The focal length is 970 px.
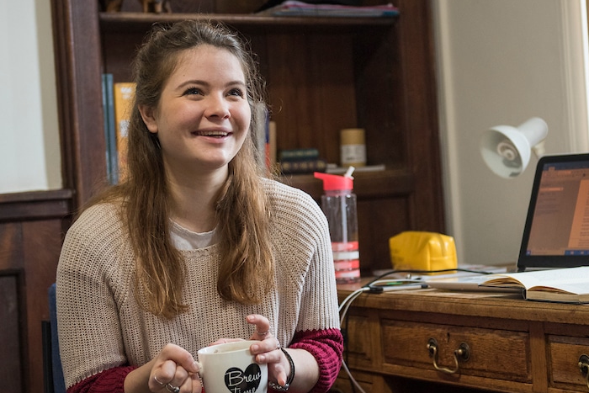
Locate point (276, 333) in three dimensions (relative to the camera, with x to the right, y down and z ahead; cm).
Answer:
(-3, 24, 171)

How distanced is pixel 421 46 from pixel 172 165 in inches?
55.9

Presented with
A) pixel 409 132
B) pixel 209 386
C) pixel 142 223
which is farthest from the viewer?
pixel 409 132

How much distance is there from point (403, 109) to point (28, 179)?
3.62 feet

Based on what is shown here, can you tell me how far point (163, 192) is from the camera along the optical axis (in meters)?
1.70

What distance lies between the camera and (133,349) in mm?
1624

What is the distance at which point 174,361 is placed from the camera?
1.36m

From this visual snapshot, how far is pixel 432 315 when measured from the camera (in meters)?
1.94

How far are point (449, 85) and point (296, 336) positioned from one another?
140 centimetres

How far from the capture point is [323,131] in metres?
3.08

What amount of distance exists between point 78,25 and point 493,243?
51.2 inches

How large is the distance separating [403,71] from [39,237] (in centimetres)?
116

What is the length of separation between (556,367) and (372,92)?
1.53 meters

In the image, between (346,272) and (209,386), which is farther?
(346,272)

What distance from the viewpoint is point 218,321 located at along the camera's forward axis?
1.64 metres

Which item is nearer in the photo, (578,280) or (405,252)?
(578,280)

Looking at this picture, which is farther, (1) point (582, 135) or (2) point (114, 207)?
(1) point (582, 135)

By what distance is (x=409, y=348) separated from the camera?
6.60 feet

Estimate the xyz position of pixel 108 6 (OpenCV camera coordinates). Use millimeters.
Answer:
(-508, -519, 2636)

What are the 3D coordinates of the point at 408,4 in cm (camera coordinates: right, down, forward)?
(35, -58, 291)

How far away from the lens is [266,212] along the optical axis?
1716 mm

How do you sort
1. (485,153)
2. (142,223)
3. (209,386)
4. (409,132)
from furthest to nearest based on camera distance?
1. (409,132)
2. (485,153)
3. (142,223)
4. (209,386)

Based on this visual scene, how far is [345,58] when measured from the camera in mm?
3106
